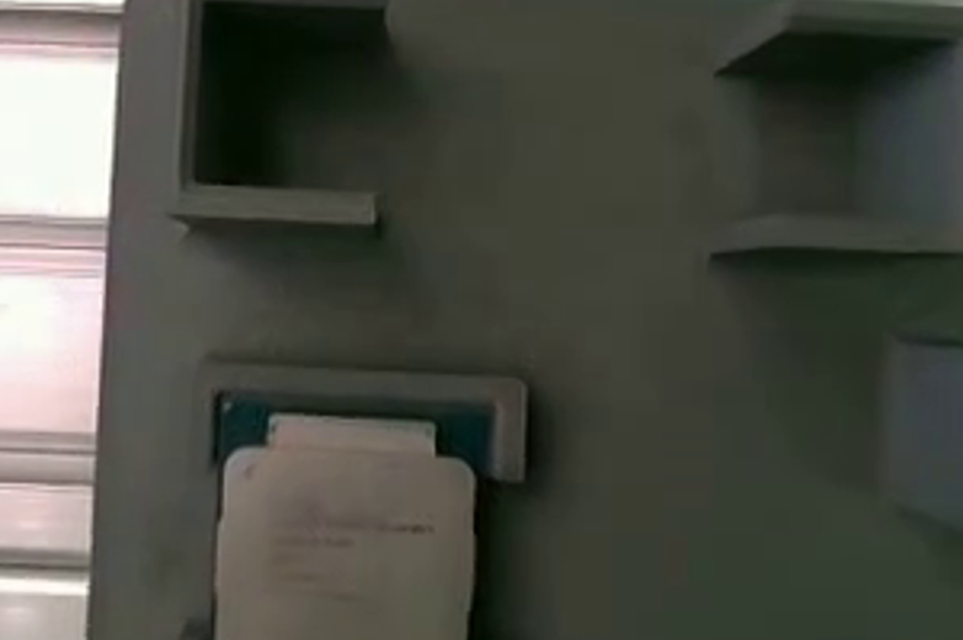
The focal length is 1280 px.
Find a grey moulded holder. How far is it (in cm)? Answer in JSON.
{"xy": [855, 107], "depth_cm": 22.9}
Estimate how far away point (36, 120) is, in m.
0.237
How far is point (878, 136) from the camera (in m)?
0.221
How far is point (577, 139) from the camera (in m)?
0.230
